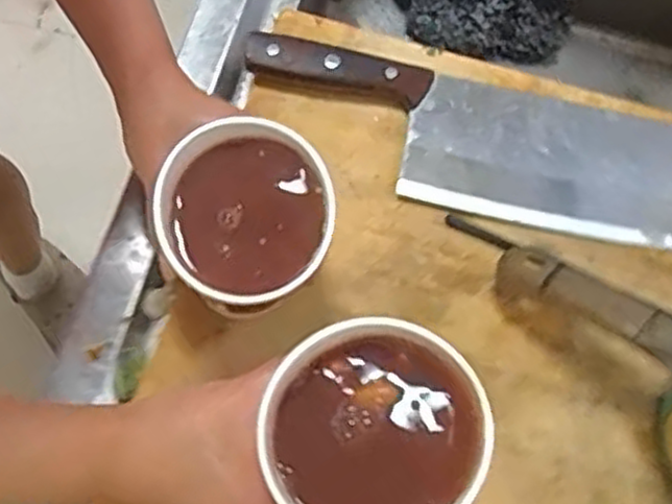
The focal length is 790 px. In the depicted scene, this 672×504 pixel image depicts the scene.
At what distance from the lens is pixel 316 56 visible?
53.2 centimetres

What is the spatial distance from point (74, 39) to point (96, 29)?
1.033 m

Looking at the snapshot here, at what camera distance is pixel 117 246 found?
0.505 meters

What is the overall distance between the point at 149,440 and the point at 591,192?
33.8cm

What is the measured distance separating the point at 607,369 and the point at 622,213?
0.107 meters

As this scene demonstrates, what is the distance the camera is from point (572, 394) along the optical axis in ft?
1.629

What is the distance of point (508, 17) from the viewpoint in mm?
784

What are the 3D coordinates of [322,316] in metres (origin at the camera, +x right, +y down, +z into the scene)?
(-0.009, 0.040, 0.503)

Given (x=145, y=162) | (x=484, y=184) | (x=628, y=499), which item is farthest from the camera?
(x=484, y=184)

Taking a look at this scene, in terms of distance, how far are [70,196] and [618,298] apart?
1150 mm

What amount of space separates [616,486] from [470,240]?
164mm

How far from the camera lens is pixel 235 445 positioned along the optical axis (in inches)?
13.84

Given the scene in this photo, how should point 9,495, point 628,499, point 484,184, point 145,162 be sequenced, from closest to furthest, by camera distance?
point 9,495 < point 145,162 < point 628,499 < point 484,184

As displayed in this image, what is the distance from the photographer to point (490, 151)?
54.1 cm

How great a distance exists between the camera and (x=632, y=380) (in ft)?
1.653

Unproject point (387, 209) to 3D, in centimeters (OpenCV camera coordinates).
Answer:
(3.4, -2.9, 52.9)

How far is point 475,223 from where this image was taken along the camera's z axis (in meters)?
0.524

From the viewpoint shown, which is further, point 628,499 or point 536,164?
point 536,164

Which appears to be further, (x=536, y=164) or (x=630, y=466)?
(x=536, y=164)

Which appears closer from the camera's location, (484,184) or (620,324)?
(620,324)

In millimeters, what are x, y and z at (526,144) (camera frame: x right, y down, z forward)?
(128, -73, 544)

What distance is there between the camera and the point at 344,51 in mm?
535

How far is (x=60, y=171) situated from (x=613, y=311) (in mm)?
1161
